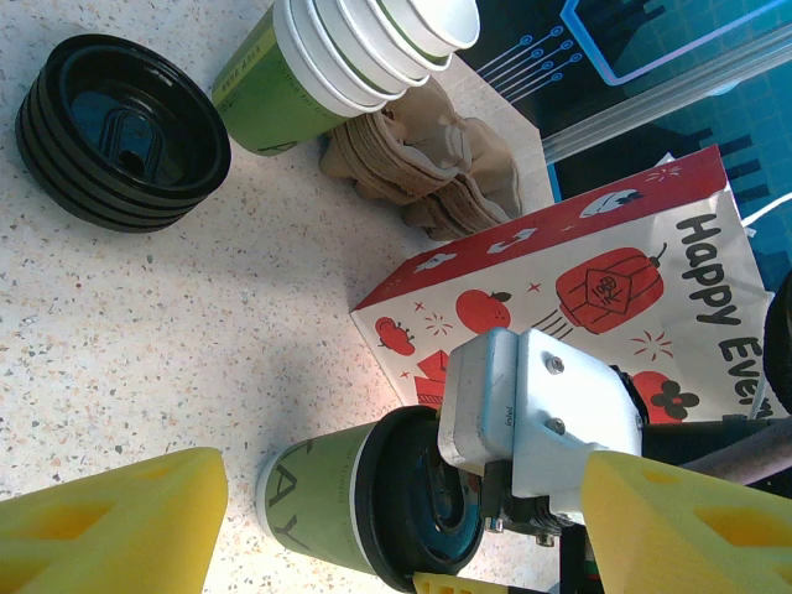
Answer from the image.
If the photo is rotated 90 degrees clockwise, which ends up farther left: the green cup at (x=311, y=501) or the red lantern at (x=606, y=288)?
1: the green cup
2: the red lantern
-> 1
Which of the green cup at (x=311, y=501) or the red lantern at (x=606, y=288) survives longer if the picture is cropped upward from its bottom?
1: the green cup
2: the red lantern
-> 2
Suppose the robot picks up the red lantern at (x=606, y=288), then the green cup at (x=311, y=501). Which way does its hand move between the picks, left or right?
1: right
2: left
-> 2
To list the red lantern at (x=606, y=288) ahead of the green cup at (x=311, y=501) when naming things across the image from one edge to the other, which edge, left or right, do you begin at?
1: left
2: right
-> 2
